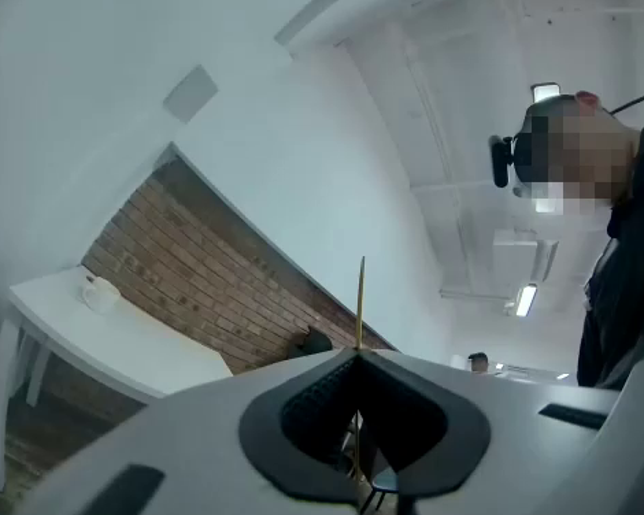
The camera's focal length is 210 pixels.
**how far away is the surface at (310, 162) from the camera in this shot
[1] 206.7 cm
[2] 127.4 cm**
[2] 127.4 cm

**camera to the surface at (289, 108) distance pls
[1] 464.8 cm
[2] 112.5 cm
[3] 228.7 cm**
[2] 112.5 cm

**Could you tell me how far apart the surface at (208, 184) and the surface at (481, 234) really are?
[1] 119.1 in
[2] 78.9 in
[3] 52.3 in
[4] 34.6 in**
[1] 119.1 in

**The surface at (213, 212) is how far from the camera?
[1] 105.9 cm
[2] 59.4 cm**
[1] 105.9 cm

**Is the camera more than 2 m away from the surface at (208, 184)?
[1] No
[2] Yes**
[1] No

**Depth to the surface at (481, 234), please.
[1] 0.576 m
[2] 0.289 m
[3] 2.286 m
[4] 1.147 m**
[3] 2.286 m

